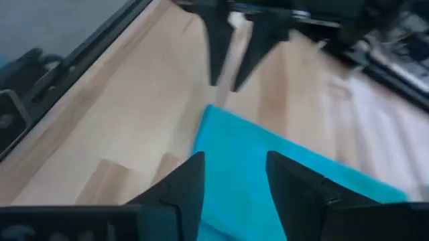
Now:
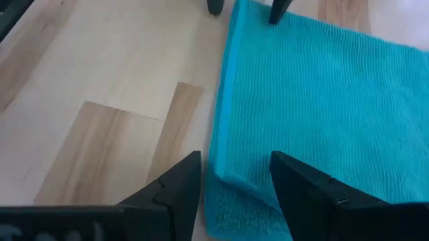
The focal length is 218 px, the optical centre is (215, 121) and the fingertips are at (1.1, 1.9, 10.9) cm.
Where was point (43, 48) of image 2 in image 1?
[78, 117]
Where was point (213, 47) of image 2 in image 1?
[188, 133]
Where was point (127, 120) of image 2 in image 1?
[129, 174]
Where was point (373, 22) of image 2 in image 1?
[289, 128]
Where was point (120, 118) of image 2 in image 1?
[124, 172]
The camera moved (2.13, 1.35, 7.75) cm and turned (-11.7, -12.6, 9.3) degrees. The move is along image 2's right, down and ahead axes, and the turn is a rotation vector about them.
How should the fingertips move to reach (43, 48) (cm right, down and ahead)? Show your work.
In image 1: (78, 117)
Lens distortion: small
With the camera's turn undone = (78, 117) rotated by (11.7, 12.6, -9.3) degrees = (134, 91)
Disparity in x = 134 - 43 = 91 px
Pixels from centre = 134 - 215 = -81 px
Depth = (focal length * move right - pixels from centre * move ahead) / disparity = (218 * 2.13 - (-81) * 7.75) / 91 = (464.34 - (-627.75)) / 91 = 1092.09 / 91 = 12.0 cm
Right of the camera: about -9.6 cm
Down from the camera: about -4.1 cm
Offset = (right, down, depth) - fingertips = (-9.6, -4.1, 12.0) - (1.1, 1.9, 10.9) = (-10.7, -6.0, 1.1) cm
Would closing now pinch that exact spot? no
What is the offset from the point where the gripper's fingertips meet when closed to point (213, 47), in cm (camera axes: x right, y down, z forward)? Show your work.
In image 1: (188, 133)
Lens distortion: small
With the camera's turn undone = (188, 133) rotated by (11.7, 12.6, -9.3) degrees = (235, 89)
Disparity in y = 89 - 47 = 42 px
Pixels from centre = 89 - 121 = -32 px
Depth = (focal length * move down - pixels from centre * move ahead) / disparity = (218 * 1.35 - (-32) * 7.75) / 42 = (294.3 - (-248)) / 42 = 542.3 / 42 = 12.9 cm
Right of the camera = (x - centre x) * depth / focal length = (213 - 215) * 12.9 / 218 = -0.1 cm
Down from the camera = (y - centre y) * depth / focal length = (47 - 121) * 12.9 / 218 = -4.4 cm
Offset = (right, down, depth) - fingertips = (-0.1, -4.4, 12.9) - (1.1, 1.9, 10.9) = (-1.2, -6.3, 2.0) cm
Would closing now pinch that exact spot? no
